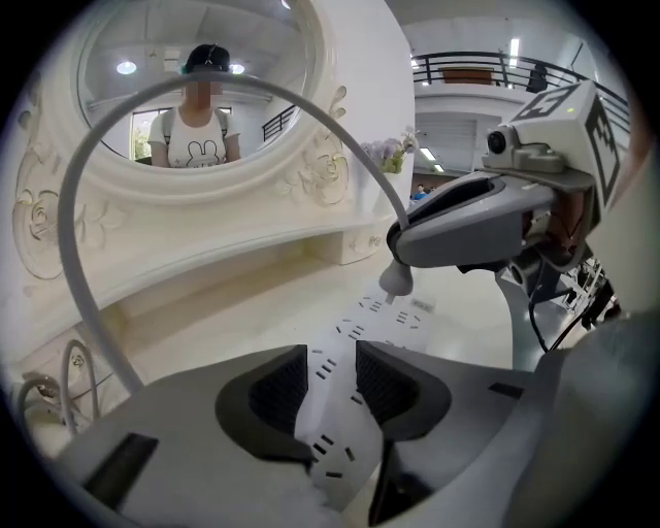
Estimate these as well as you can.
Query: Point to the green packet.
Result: I can't see the green packet here.
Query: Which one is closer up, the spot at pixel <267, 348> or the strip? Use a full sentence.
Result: Of the spot at pixel <267, 348> and the strip, nearest the camera position is the strip.
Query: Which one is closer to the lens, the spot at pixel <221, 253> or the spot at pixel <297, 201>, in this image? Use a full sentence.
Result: In the depth comparison of the spot at pixel <221, 253> and the spot at pixel <297, 201>, the closer one is the spot at pixel <221, 253>.
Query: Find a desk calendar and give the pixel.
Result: I'd need a view that shows the desk calendar, and this one doesn't.
